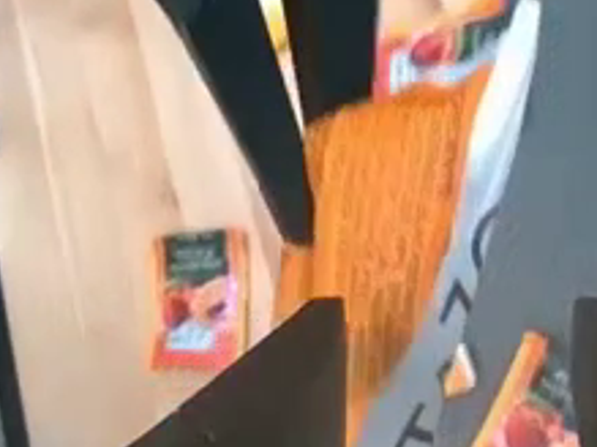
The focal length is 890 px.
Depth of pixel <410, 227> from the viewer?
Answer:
It's about 116mm away.
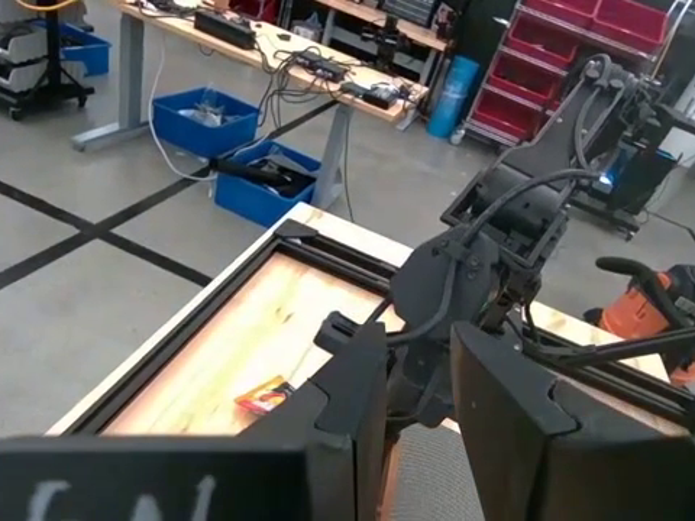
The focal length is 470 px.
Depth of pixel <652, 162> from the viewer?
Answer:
It's about 3387mm away.
